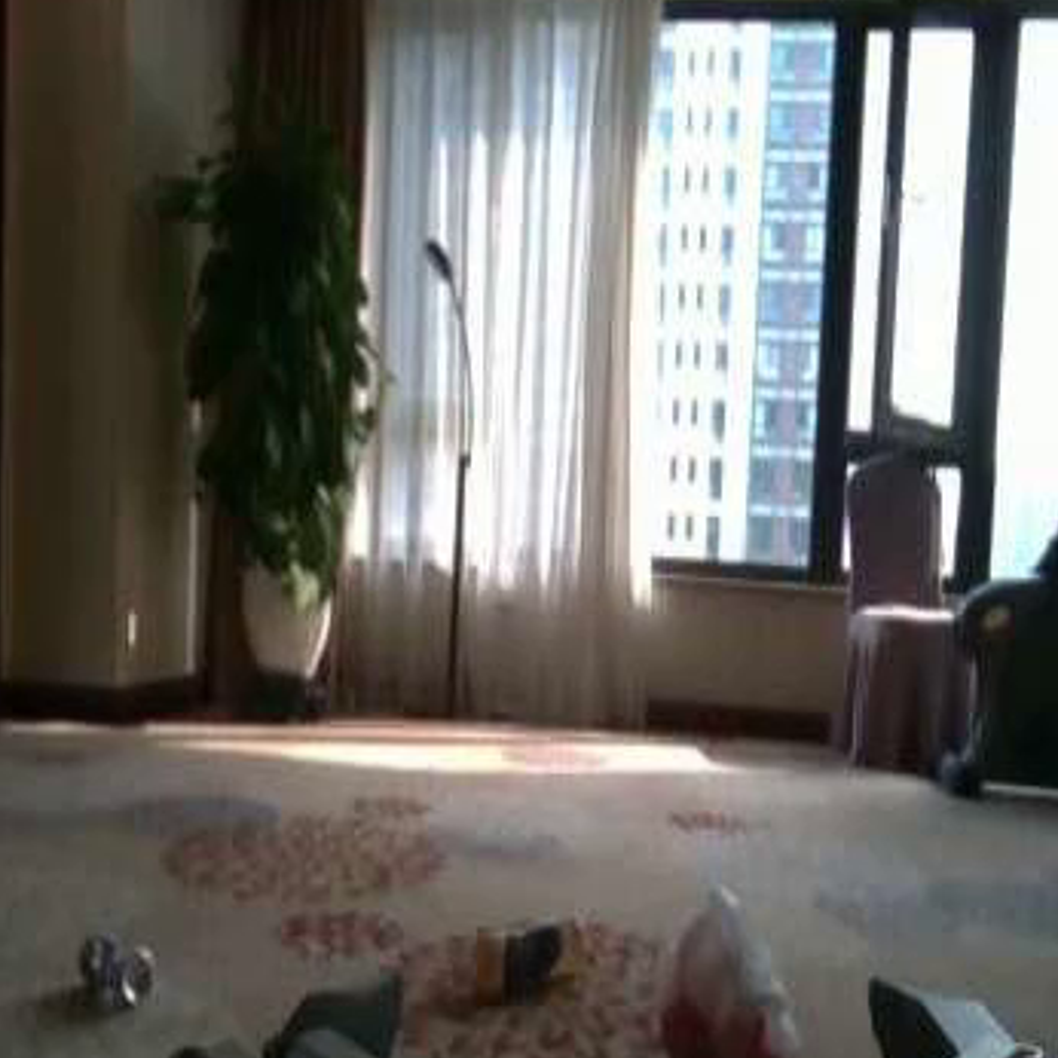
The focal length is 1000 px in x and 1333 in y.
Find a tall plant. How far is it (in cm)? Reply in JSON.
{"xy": [279, 344], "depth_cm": 336.3}
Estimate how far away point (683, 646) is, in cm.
403.7
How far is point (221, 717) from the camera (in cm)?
363.7
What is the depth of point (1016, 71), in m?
3.981
